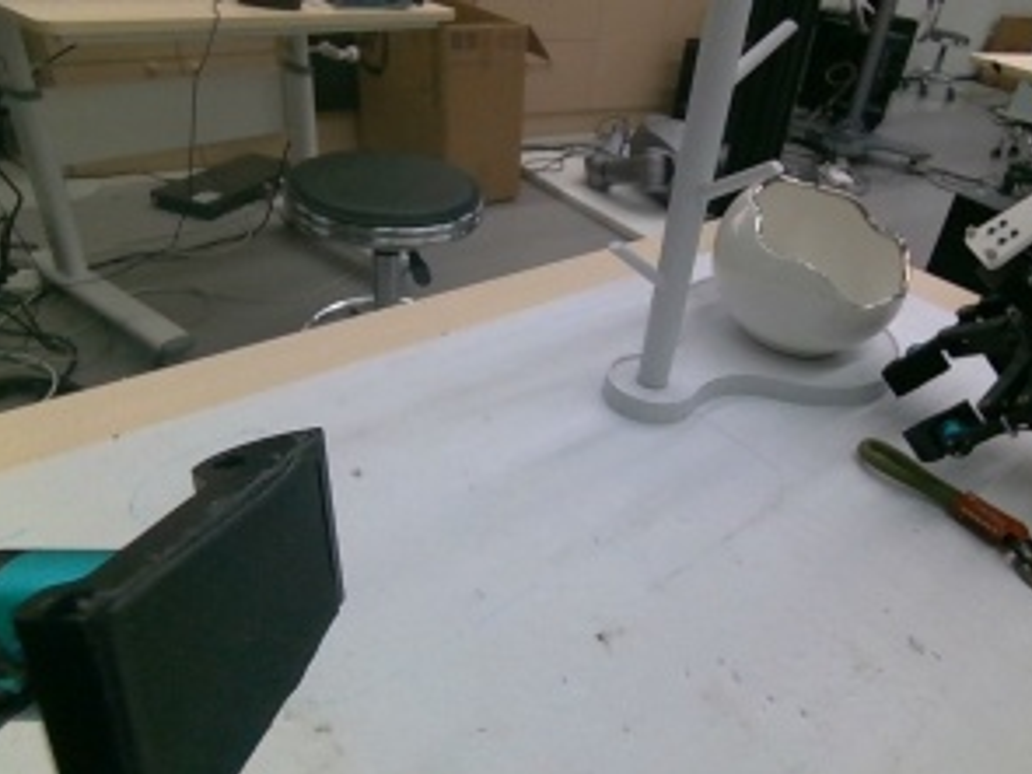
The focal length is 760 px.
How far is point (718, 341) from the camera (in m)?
0.53
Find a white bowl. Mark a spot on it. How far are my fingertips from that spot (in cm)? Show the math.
Where the fingertips would meet: pixel (687, 470), depth ~ 11.4 cm
White bowl: pixel (841, 299), depth ~ 46.9 cm
Forward = object depth - fingertip depth = 46.9 - 11.4 = 35.5 cm
Right of the fingertips ~ 12.5 cm
Down from the fingertips ~ -8.2 cm
Total distance = sqrt(forward**2 + right**2 + down**2) = sqrt(35.5**2 + 12.5**2 + (-8.2)**2) = 38.5 cm
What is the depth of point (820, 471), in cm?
44.8
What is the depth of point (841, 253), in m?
0.54
